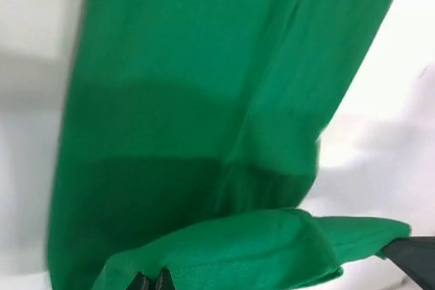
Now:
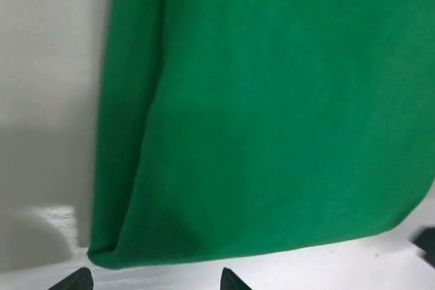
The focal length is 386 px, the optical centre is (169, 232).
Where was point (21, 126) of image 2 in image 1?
[35, 124]
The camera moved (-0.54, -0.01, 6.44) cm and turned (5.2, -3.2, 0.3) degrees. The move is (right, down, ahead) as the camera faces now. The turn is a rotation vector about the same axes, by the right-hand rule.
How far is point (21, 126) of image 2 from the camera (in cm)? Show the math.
Match in image 1: (35, 124)
Lens distortion: small
With the camera's turn undone = (35, 124) rotated by (-5.2, 3.2, -0.3) degrees = (61, 163)
Parallax in x = 61 - 21 = 40 px
Pixels from centre = 61 - 169 = -108 px
Depth = (focal length * move right - pixels from centre * move ahead) / parallax = (386 * (-0.54) - (-108) * 6.44) / 40 = (-208.44 - (-695.52)) / 40 = 487.08 / 40 = 12.2 cm
